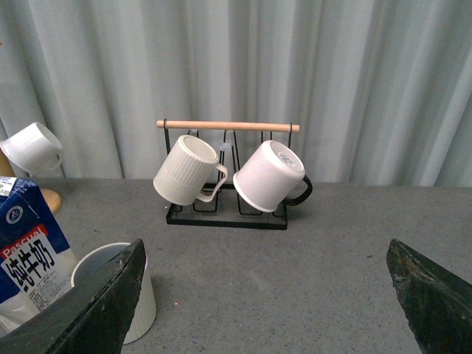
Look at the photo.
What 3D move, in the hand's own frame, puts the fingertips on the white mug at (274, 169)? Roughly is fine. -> Right by 5 cm, down by 14 cm and forward by 32 cm
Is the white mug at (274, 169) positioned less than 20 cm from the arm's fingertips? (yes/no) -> No
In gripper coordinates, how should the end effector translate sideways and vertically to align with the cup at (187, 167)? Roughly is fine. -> Left by 9 cm and down by 15 cm
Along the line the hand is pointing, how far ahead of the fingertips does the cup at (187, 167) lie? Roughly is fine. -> 34 cm
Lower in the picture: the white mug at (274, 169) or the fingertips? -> The fingertips
